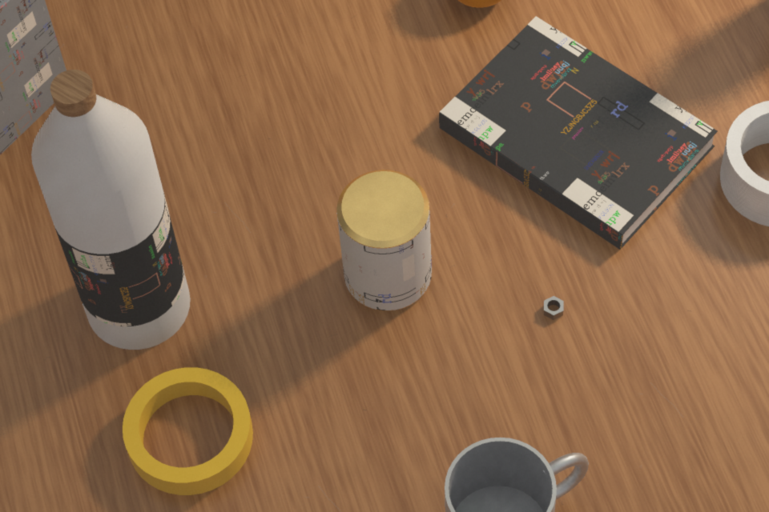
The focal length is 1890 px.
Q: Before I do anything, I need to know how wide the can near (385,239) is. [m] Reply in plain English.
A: To grasp the can near (385,239), the gripper must open about 0.07 m.
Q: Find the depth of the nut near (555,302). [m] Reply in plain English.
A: The photo places the nut near (555,302) at a depth of 1.58 m.
